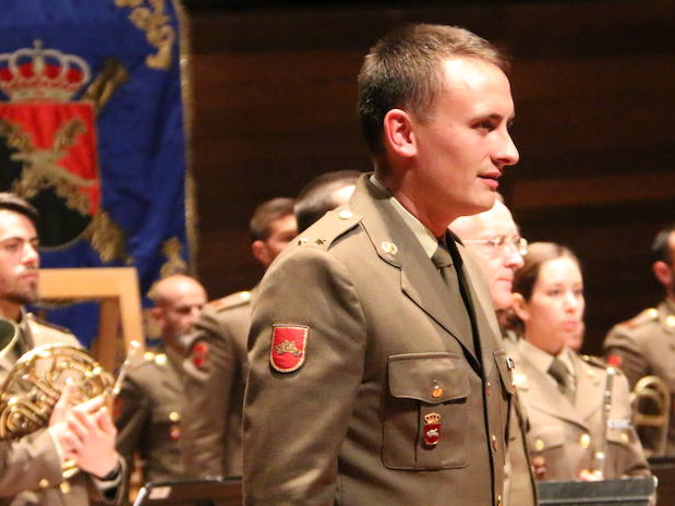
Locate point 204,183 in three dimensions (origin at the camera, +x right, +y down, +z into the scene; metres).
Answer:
(-0.61, -0.32, 17.51)

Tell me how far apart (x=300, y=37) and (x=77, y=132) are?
52.9 inches

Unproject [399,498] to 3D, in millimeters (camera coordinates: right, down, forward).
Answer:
(86, 341, 5238)

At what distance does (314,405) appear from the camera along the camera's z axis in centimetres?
512

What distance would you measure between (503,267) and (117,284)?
8.10 metres

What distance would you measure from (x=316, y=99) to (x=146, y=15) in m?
1.14

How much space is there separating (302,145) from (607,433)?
747 cm

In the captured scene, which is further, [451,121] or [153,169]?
[153,169]

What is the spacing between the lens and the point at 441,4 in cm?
1778

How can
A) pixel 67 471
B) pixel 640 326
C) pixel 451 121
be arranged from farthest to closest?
pixel 640 326 → pixel 67 471 → pixel 451 121

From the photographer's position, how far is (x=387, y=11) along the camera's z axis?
17.7 m

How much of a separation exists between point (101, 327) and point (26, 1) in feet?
4.80

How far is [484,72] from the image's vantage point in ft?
18.1

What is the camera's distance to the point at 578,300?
10.3m

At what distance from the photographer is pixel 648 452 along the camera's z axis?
48.9ft

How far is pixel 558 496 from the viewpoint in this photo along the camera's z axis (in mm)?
8049

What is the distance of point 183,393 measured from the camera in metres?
15.2

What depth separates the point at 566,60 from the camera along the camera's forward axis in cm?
1803

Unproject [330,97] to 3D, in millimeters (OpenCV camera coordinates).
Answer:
(-30, -728, 17739)

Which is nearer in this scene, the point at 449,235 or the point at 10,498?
the point at 449,235

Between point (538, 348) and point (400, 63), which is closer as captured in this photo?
point (400, 63)

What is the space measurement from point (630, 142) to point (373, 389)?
13.0 m

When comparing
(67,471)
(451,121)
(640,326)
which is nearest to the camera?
(451,121)
